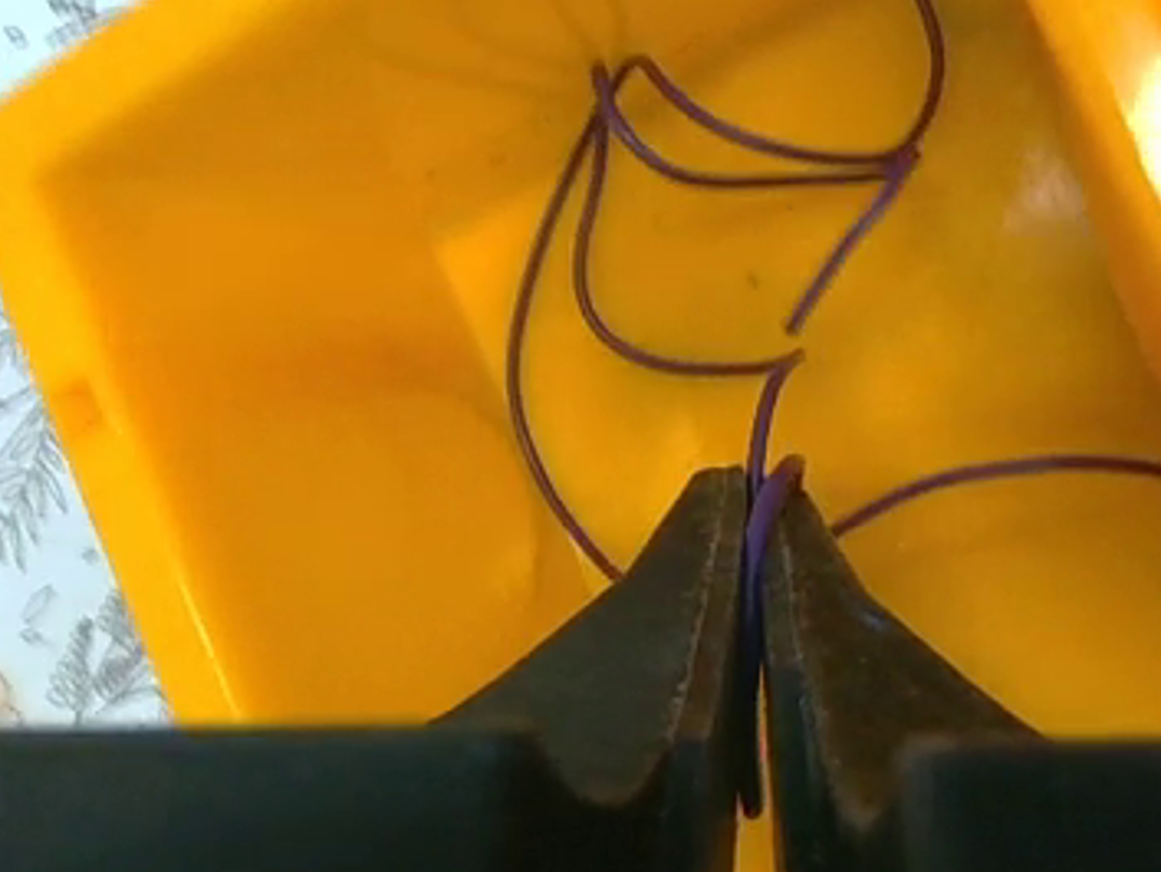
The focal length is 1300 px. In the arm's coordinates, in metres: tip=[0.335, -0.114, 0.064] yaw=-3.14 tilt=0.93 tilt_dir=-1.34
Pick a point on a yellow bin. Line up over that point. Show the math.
Yellow bin: pixel (235, 307)
Where the gripper would land: (840, 483)
Gap right in the picture ≈ -0.059 m
Gap up in the picture ≈ 0.023 m
Picture right, in the arm's axes = (cos(yaw), sin(yaw)) = (cos(-3.14), sin(-3.14)) = (-1.000, -0.002)
Picture up, in the arm's axes = (-sin(yaw), cos(yaw)) = (0.002, -1.000)
Move = gap right × picture right + gap up × picture up = -0.059 × (-1.000, -0.002) + 0.023 × (0.002, -1.000) = (0.059, -0.023) m
New position = tip + move = (0.335, -0.114) + (0.059, -0.023) = (0.394, -0.137) m
Distance to move = √(0.059² + (-0.023)²) = 0.063 m
Lined up already (within 0.02 m)? 0.063 ≥ 0.02, so no
